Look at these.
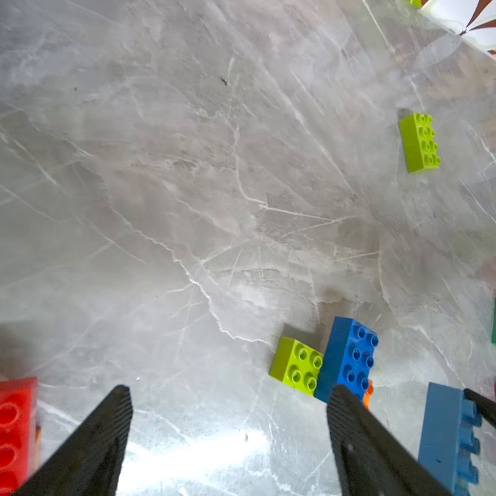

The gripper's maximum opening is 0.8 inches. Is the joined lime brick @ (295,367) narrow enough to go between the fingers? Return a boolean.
false
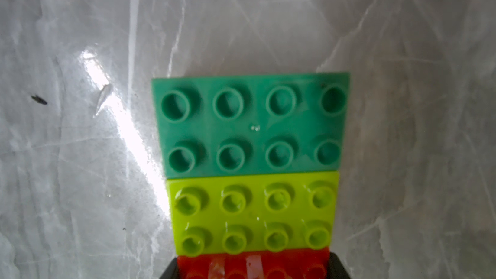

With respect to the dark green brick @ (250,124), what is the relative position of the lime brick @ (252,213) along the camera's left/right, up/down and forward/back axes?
right by 0.0 inches / down by 1.1 inches / forward by 0.3 inches
